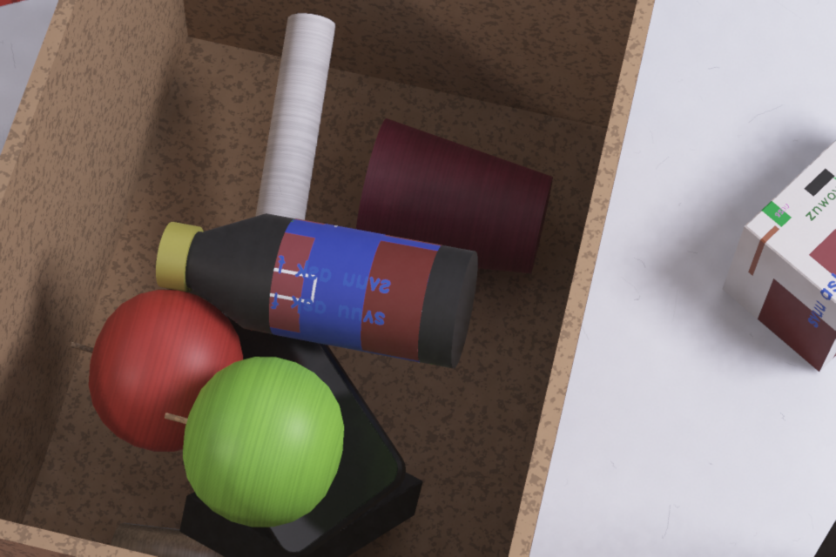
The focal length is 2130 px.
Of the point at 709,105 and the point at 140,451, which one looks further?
the point at 709,105

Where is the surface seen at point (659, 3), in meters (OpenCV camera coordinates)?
(0.139, -0.158, 1.224)

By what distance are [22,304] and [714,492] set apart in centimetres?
36.7

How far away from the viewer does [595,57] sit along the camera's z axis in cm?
112.3

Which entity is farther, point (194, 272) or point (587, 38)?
point (587, 38)

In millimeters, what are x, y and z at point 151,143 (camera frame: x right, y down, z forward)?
(-147, -75, 1172)

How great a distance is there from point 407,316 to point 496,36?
259 mm

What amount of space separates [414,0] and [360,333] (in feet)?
0.838

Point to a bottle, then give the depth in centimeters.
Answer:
[328,285], 92.2 centimeters

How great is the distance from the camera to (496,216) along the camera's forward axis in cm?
108.3

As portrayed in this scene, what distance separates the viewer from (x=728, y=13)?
1.222 m

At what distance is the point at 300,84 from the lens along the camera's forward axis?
1.083m

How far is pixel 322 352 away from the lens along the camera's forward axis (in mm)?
974

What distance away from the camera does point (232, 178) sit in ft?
3.818

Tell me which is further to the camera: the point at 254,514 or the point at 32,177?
the point at 32,177

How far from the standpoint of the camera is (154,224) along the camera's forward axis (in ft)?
3.773

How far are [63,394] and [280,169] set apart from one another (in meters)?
0.164

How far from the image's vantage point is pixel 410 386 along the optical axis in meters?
1.112
